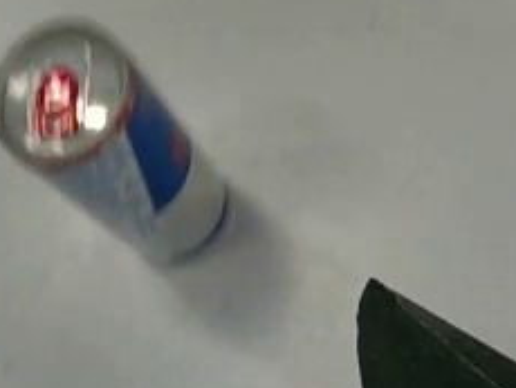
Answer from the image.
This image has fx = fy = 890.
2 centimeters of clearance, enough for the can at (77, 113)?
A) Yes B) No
B
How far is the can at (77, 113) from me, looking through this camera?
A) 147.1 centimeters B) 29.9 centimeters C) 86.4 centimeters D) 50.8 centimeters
B
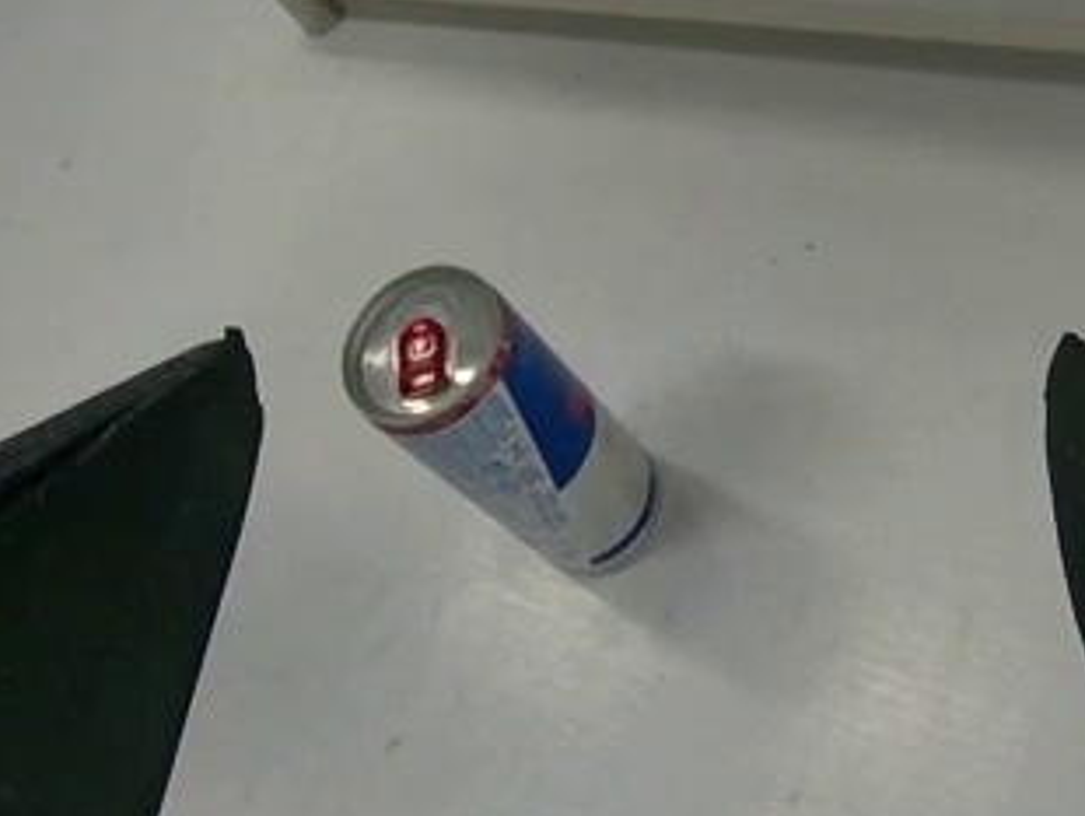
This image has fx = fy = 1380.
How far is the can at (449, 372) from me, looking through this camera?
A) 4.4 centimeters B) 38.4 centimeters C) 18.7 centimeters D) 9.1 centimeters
B
